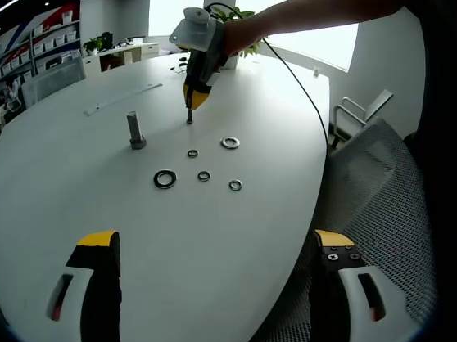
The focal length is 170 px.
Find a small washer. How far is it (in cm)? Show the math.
Location: (165, 172)
Edges: (153, 179), (176, 179)
Span in the image = 176 - 153 = 23 px
Actual span ≈ 3.5 cm
Depth = focal length * actual span / span in the image = 170 * 3.5 / 23 = 25.9 cm
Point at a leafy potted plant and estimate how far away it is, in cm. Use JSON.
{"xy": [218, 14], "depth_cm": 63.9}
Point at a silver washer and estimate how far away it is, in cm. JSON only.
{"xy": [236, 184], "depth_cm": 25.0}
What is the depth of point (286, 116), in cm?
44.4
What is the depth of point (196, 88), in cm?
30.6
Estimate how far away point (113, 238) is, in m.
0.09
